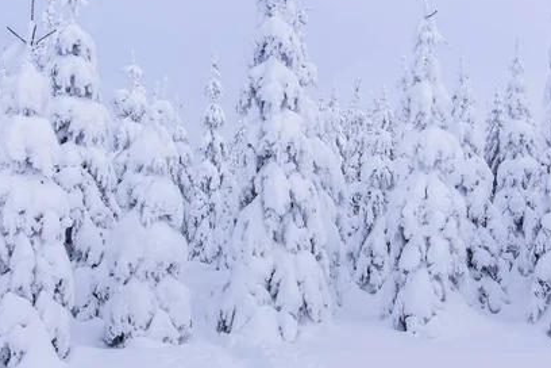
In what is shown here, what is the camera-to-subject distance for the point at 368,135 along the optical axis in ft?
138

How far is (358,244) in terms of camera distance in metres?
36.9

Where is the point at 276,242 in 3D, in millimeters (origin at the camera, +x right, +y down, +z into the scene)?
(20, 2089, 19176)

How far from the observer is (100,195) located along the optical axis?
22191 mm

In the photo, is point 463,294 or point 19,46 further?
point 463,294

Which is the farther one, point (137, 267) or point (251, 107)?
point (251, 107)

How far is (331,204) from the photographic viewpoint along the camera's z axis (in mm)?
24657

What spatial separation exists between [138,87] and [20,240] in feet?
45.0

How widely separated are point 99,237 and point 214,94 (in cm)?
1853

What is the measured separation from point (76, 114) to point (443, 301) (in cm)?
1513

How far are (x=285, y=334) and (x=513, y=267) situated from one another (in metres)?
19.2

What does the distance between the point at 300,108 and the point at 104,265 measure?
9.41m

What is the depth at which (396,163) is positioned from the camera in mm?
27642

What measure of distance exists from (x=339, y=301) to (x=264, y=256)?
729cm

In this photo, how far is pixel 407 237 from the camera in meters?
20.3

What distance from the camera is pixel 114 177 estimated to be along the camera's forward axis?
23438mm

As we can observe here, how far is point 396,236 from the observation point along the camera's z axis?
68.1 ft

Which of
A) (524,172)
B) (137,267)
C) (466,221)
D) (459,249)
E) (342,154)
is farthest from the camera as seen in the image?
(342,154)

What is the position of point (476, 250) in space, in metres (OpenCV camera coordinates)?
(9.53, 3.18, 26.16)

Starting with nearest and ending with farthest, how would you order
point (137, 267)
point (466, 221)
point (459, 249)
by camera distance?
1. point (137, 267)
2. point (459, 249)
3. point (466, 221)

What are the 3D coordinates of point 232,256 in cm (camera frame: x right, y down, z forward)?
(-151, 257, 1910)

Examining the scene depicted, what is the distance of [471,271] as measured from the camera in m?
26.5

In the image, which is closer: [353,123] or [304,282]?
[304,282]
